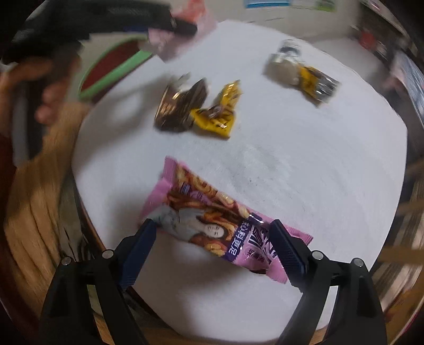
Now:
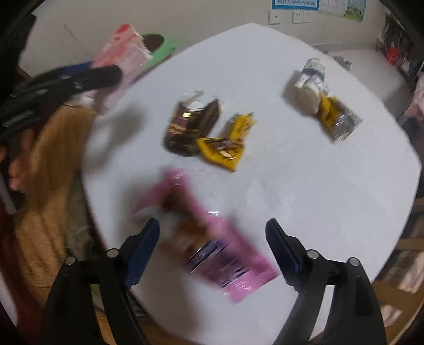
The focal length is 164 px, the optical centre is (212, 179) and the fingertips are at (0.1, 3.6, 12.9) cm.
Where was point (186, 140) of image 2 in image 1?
[178, 116]
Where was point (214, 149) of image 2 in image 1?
[206, 117]
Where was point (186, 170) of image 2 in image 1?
[181, 144]
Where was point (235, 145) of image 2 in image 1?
[226, 111]
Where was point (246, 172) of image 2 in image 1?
[239, 139]
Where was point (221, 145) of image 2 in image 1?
[213, 112]
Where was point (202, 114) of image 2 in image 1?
[190, 93]
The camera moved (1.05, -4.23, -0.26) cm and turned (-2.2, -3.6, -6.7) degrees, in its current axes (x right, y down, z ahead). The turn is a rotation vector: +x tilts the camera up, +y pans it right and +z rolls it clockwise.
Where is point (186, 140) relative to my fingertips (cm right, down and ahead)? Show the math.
Match in image 1: (178, 116)
Lens distortion: too large to triangulate
Depth ~ 19.1 cm
Right of the camera ~ -3.1 cm
Down from the camera ~ -4.7 cm
Offset = (right, down, depth) - fingertips = (-3.1, -4.7, 19.1) - (0.1, 3.6, 12.9) = (-3.2, -8.3, 6.2) cm
Between the fingers? no
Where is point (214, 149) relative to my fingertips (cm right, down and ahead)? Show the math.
Match in image 1: (206, 117)
Lens distortion: small
Without the rotation = (206, 117) rotated by (2.2, 3.6, 6.7) degrees = (224, 110)
Parallax in y = 110 - 149 = -39 px
Pixels from centre = 110 - 179 = -69 px
Depth = (focal length * move down - pixels from centre * move ahead) / parallax = (164 * (-4.23) - (-69) * (-0.26)) / (-39) = (-693.72 - 17.94) / (-39) = -711.66 / (-39) = 18.2 cm
Right of the camera = (x - centre x) * depth / focal length = (214 - 212) * 18.2 / 164 = 0.2 cm
Down from the camera = (y - centre y) * depth / focal length = (149 - 179) * 18.2 / 164 = -3.3 cm
Offset = (right, down, depth) - fingertips = (0.2, -3.3, 18.2) - (0.1, 3.6, 12.9) = (0.1, -6.9, 5.3) cm
Between the fingers? no
